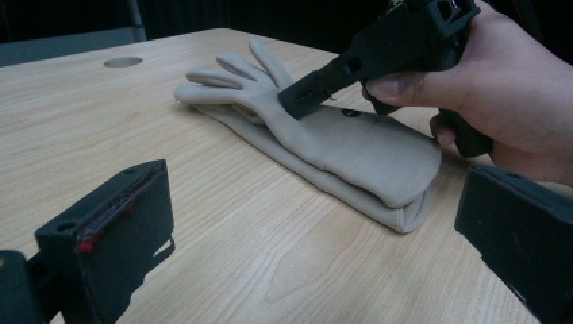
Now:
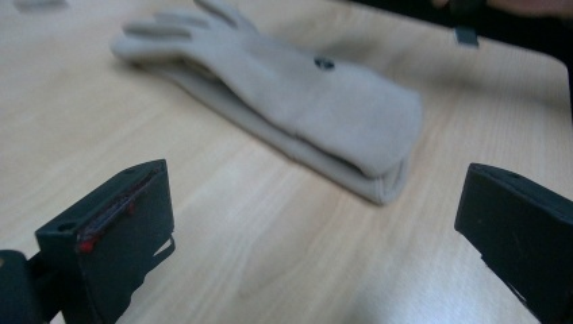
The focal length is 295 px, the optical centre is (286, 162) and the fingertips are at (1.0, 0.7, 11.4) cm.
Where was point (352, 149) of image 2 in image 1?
[374, 181]
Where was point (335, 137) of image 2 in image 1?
[359, 171]
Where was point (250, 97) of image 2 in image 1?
[286, 138]
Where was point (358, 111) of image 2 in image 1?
[382, 150]
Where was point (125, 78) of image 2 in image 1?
[183, 119]
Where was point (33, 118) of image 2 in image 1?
[109, 146]
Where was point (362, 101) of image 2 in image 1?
[385, 143]
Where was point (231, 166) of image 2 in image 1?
[267, 193]
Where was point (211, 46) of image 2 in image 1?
[257, 94]
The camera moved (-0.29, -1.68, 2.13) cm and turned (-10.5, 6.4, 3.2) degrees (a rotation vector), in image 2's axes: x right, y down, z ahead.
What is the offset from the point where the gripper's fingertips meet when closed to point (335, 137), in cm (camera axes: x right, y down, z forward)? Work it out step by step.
Same point in image 1: (359, 171)
Lens distortion: small
Without the rotation = (359, 171) rotated by (10.5, -6.4, -3.2) degrees = (324, 114)
Parallax in y = 114 - 137 = -23 px
Pixels from centre = 114 - 162 = -48 px
Depth = (focal length * move down - pixels from centre * move ahead) / parallax = (295 * (-1.68) - (-48) * 2.13) / (-23) = (-495.6 - (-102.24)) / (-23) = -393.36 / (-23) = 17.1 cm
Right of the camera = (x - centre x) * depth / focal length = (335 - 286) * 17.1 / 295 = 2.8 cm
Down from the camera = (y - centre y) * depth / focal length = (137 - 162) * 17.1 / 295 = -1.4 cm
Offset = (right, down, depth) - fingertips = (2.8, -1.4, 17.1) - (1.0, 0.7, 11.4) = (1.8, -2.1, 5.7) cm
Between the fingers? no
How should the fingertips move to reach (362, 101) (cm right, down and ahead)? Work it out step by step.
Same point in image 1: (385, 143)
Lens distortion: small
Without the rotation = (385, 143) rotated by (10.5, -6.4, -3.2) degrees = (349, 84)
Parallax in y = 84 - 101 = -17 px
Pixels from centre = 84 - 162 = -78 px
Depth = (focal length * move down - pixels from centre * move ahead) / parallax = (295 * (-1.68) - (-78) * 2.13) / (-17) = (-495.6 - (-166.14)) / (-17) = -329.46 / (-17) = 19.4 cm
Right of the camera = (x - centre x) * depth / focal length = (362 - 286) * 19.4 / 295 = 5.0 cm
Down from the camera = (y - centre y) * depth / focal length = (101 - 162) * 19.4 / 295 = -4.0 cm
Offset = (right, down, depth) - fingertips = (5.0, -4.0, 19.4) - (1.0, 0.7, 11.4) = (4.0, -4.7, 8.0) cm
Between the fingers? no
